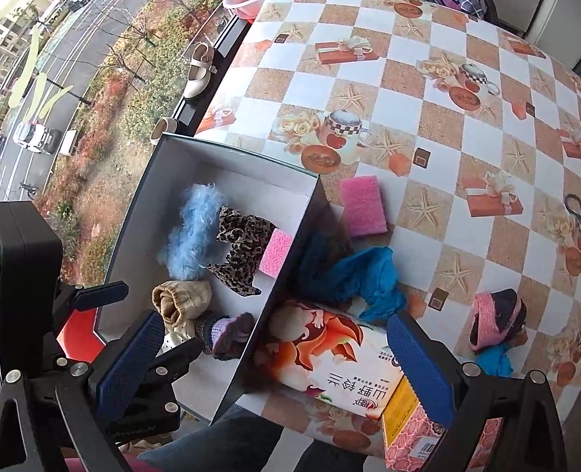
- Give me the depth of the blue cloth at pixel <364, 281>. Answer in mm. No need to be exact.
= 298
- What's the depth to the white box at pixel <167, 180> (mm)? No need to be exact.
= 327
- Camera-to-pink slipper sock at pixel <493, 318> range (mm)? No need to be exact.
= 227
- Can you see whether pixel <54, 143> or pixel <147, 89> is farther from the camera?
= pixel <54, 143>
- If you stretched a string from the blue cloth at pixel <364, 281> straight to the pink slipper sock at pixel <493, 318>, how long would it be (mm)? No need to be exact.
= 164
